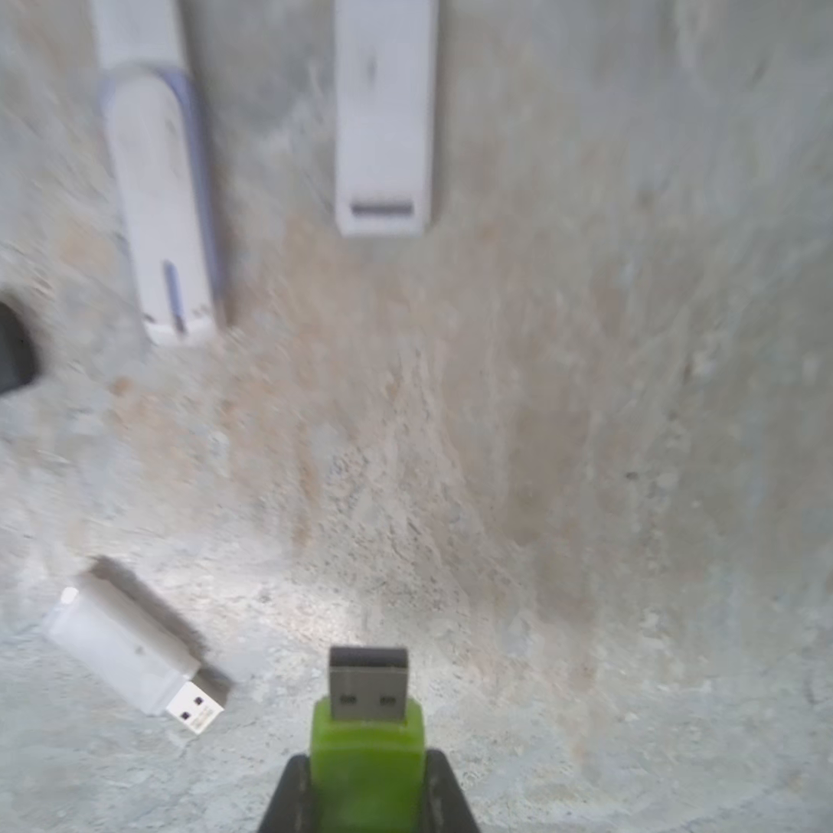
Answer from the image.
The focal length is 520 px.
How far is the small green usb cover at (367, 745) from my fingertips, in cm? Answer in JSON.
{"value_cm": 1.8}
